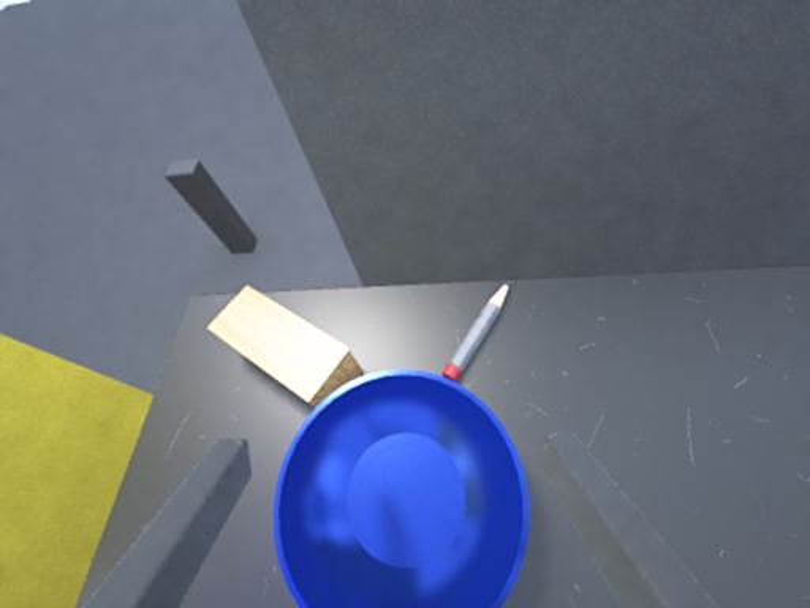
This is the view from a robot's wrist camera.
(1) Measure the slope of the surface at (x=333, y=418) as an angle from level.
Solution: 59°
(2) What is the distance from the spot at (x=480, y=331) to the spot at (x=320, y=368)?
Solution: 4.4 in
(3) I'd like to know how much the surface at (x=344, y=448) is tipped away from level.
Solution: 40°
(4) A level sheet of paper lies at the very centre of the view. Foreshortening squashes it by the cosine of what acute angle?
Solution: 31°
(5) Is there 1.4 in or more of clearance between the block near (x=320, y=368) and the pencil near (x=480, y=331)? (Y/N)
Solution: Y
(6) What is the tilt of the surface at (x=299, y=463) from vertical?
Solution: 27°
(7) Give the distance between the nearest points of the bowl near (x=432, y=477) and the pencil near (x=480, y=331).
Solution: 0.8 in
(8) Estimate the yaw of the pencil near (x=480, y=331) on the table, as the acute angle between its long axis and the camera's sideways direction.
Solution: 55°
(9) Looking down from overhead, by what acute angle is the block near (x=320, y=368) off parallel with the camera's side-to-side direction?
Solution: 34°
